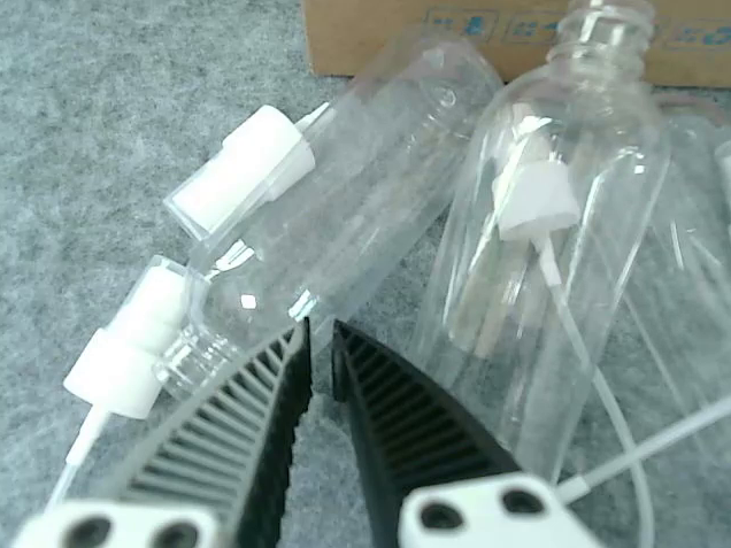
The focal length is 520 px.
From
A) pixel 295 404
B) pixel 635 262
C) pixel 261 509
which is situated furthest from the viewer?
pixel 635 262

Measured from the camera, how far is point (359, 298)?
0.528 ft

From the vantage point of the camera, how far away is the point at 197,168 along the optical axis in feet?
0.589

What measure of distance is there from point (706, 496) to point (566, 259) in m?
0.076

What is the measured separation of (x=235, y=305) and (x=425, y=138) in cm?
8.0

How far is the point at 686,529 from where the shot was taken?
0.466ft

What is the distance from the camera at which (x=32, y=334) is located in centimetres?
16.3

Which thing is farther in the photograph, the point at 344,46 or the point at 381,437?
the point at 344,46

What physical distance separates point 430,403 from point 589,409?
0.075 metres

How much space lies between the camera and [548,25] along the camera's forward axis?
0.480 feet

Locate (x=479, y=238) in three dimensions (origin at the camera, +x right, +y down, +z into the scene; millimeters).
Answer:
(35, -11, 159)

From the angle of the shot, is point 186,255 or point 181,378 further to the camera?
point 186,255

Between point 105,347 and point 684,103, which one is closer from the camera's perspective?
point 105,347

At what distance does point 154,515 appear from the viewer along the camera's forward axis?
0.234 ft

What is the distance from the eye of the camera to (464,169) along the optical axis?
164 mm

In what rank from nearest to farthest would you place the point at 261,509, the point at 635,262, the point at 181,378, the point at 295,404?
the point at 261,509
the point at 295,404
the point at 181,378
the point at 635,262

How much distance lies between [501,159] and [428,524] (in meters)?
0.116

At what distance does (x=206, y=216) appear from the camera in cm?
15.0

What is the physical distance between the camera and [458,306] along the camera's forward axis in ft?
0.514

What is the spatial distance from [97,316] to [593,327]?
15.4 centimetres

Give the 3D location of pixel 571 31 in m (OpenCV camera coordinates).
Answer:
(0.056, -0.065, 0.141)

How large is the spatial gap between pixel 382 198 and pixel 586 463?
0.322ft

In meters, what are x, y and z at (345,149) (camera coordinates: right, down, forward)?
(-0.006, -0.040, 0.166)
